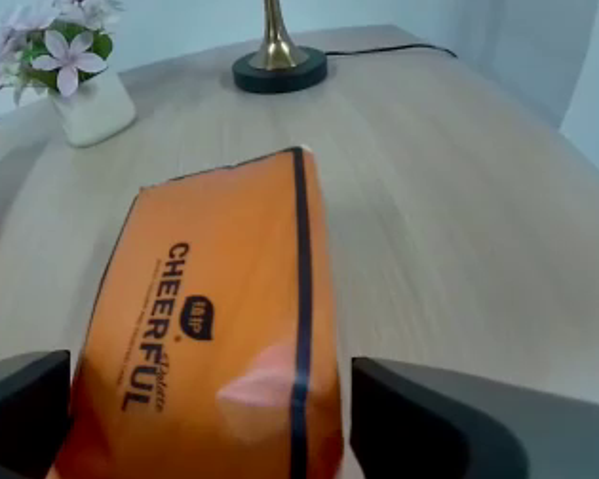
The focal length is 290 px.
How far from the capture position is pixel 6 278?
15.9 cm

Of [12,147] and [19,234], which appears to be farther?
[12,147]

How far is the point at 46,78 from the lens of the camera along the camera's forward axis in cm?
19.4

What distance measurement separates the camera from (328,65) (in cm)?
37.7

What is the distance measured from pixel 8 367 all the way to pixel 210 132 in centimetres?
27.3

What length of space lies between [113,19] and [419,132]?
332 mm

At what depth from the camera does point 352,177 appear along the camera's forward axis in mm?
225

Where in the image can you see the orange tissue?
(194,287)

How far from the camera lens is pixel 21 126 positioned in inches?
14.36

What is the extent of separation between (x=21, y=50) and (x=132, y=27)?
0.358 meters

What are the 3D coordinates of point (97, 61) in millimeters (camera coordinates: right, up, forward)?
(-191, 182, 208)

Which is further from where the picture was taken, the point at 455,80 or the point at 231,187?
the point at 455,80

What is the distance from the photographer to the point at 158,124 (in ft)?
0.983

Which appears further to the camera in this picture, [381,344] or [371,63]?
[371,63]

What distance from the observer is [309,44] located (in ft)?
1.485

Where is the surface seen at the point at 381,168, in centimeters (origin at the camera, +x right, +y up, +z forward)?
(6.6, 5.5, 23.1)

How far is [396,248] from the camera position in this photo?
0.184 metres

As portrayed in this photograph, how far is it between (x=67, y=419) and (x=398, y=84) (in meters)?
0.417
